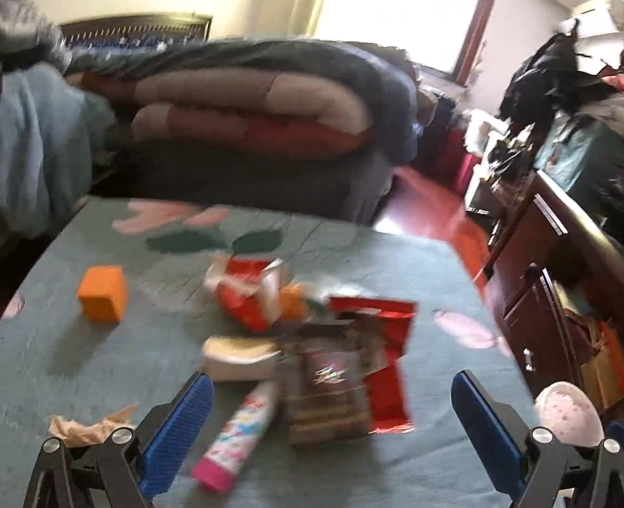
- ok so pixel x=452, y=88 and pixel x=440, y=210, which one is further away from the camera in this shot
= pixel x=452, y=88
- Compute the depth of pixel x=273, y=174 in camera coordinates. Report lengths in millimetres.
= 540
- Can you tell me whether pixel x=200, y=405 or pixel x=239, y=300 is closer to the camera?
= pixel x=200, y=405
- How far does pixel x=452, y=88 sit from pixel x=151, y=186? Report lengths in millimetres.
= 2894
- What's the as-the-crow-flies distance from pixel x=239, y=300 to pixel x=200, y=405? Report lengths in millimetres.
= 133
